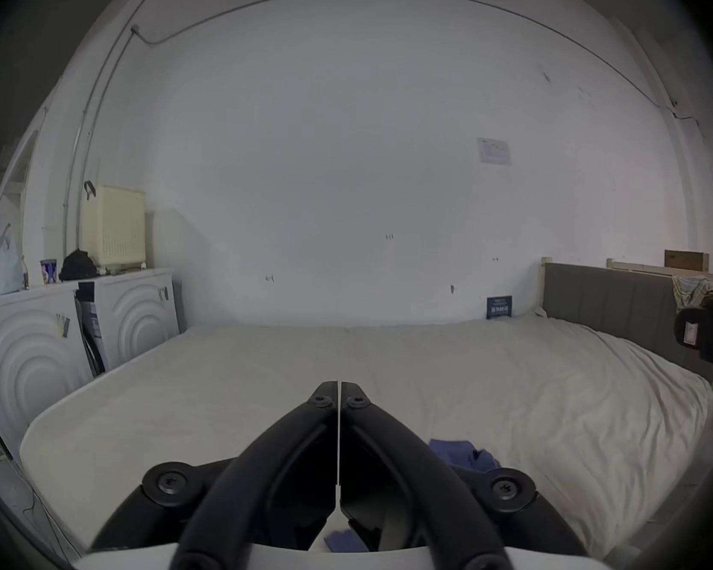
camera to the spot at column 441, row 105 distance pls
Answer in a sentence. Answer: The camera sees the spot at column 441, row 105 at a depth of 1.11 m.
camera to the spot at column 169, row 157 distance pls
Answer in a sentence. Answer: The camera sees the spot at column 169, row 157 at a depth of 1.16 m.
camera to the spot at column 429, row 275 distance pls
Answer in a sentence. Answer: The camera sees the spot at column 429, row 275 at a depth of 1.24 m.
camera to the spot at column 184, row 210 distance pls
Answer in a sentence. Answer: The camera sees the spot at column 184, row 210 at a depth of 1.21 m.
